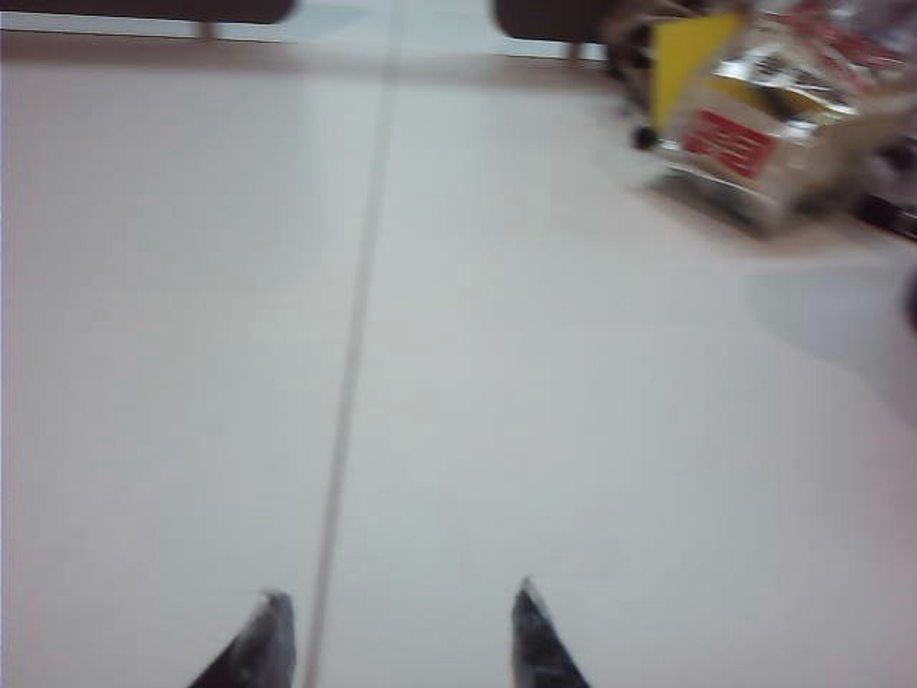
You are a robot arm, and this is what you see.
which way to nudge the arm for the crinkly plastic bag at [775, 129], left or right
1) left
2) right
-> 2)
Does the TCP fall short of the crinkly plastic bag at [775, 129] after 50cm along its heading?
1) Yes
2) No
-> 2)
